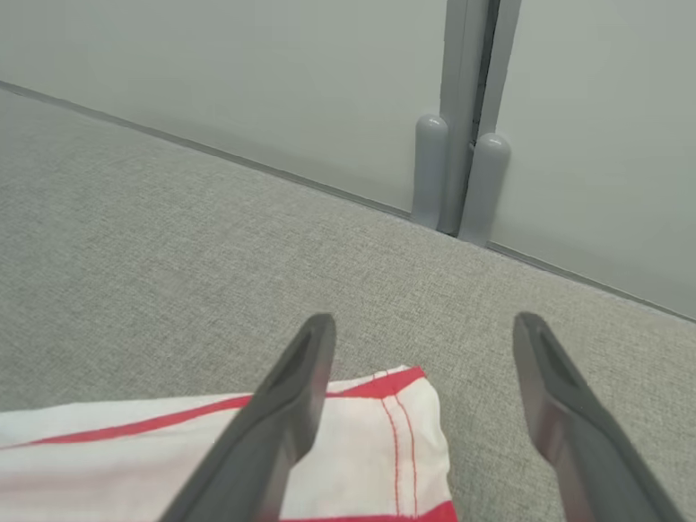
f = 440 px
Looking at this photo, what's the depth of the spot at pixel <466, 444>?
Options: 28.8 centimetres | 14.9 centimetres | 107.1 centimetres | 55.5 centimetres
14.9 centimetres
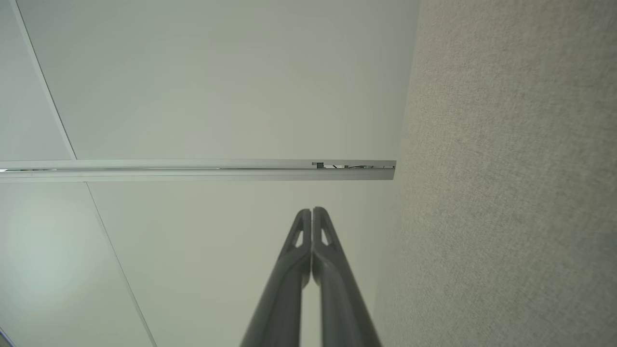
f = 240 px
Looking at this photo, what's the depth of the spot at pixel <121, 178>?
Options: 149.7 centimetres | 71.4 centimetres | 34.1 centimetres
71.4 centimetres
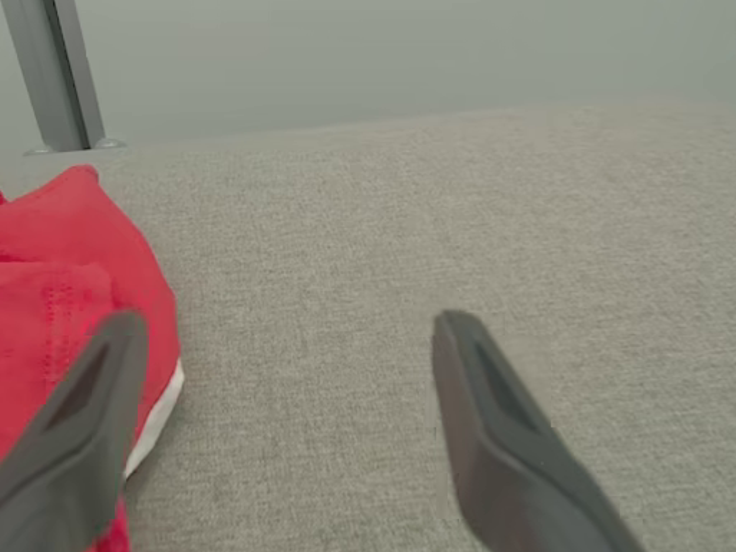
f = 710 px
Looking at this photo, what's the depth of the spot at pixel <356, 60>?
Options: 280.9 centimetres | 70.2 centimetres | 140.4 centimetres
70.2 centimetres
